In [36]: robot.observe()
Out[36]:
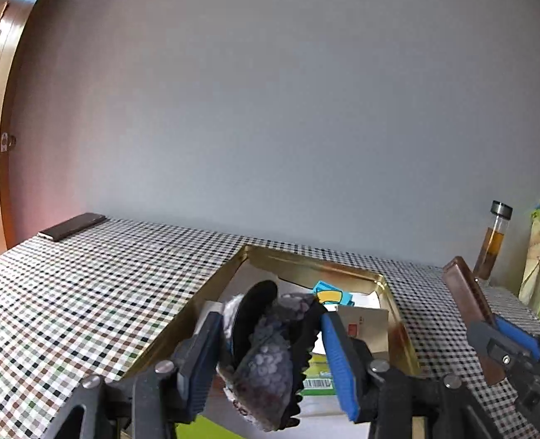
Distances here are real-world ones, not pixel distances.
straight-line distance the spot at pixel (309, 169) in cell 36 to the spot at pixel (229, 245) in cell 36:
21.5 cm
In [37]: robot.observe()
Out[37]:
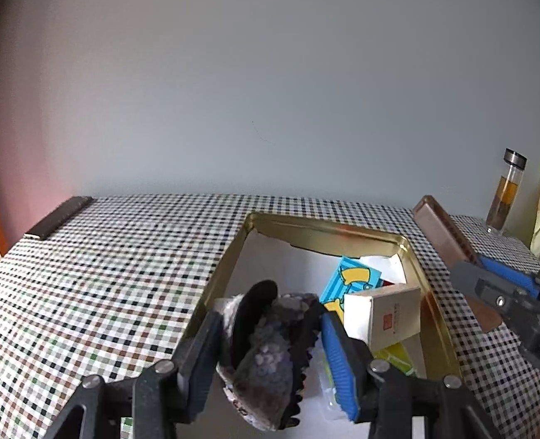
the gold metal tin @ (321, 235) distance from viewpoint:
29.6 cm
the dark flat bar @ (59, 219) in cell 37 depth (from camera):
35.0 cm
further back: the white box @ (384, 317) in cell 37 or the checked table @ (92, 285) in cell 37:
the checked table
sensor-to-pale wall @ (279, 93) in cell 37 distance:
40.1 cm
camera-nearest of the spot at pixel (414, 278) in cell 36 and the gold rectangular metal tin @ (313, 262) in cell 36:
the gold rectangular metal tin @ (313, 262) in cell 36
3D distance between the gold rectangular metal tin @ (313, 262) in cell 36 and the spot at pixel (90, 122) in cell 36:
60.2 cm
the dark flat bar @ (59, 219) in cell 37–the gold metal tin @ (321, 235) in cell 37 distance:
45.3 cm
